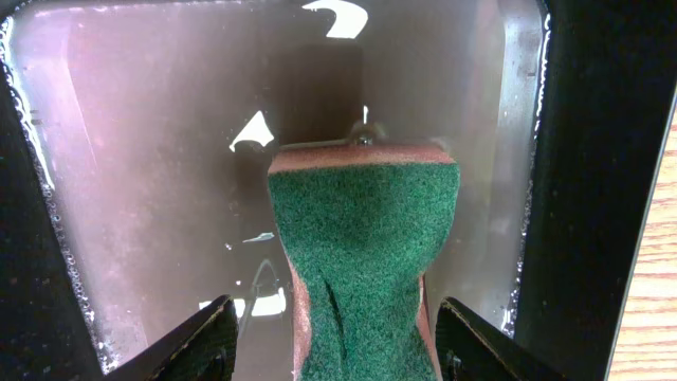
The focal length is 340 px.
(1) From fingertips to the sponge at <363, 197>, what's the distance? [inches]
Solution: It measures 1.3 in.
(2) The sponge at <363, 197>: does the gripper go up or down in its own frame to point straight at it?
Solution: Move up.
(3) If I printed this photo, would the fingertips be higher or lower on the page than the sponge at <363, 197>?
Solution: In the photo, the fingertips appear lower than the sponge at <363, 197>.
